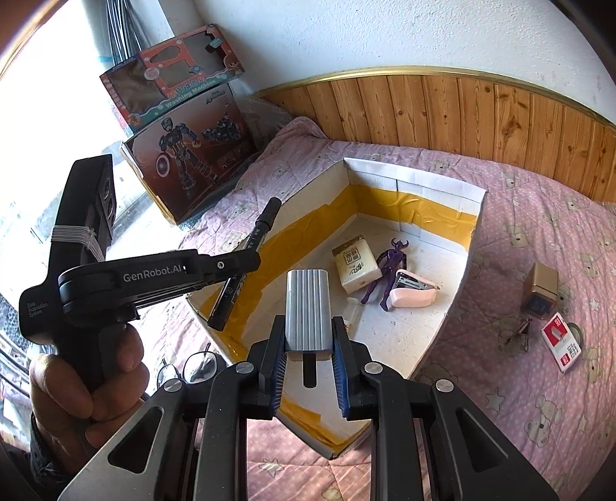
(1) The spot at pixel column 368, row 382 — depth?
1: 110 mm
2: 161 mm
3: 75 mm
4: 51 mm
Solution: 3
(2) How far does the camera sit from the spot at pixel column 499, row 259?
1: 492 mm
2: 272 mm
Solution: 2
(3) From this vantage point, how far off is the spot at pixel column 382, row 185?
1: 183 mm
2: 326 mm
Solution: 2
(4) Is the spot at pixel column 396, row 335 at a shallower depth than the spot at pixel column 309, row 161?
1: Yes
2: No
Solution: 1
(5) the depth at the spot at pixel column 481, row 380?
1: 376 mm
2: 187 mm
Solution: 2
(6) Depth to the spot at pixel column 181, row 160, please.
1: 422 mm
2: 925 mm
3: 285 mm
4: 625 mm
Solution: 4
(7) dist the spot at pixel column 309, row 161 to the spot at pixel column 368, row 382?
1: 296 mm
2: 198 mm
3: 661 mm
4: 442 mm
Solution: 3
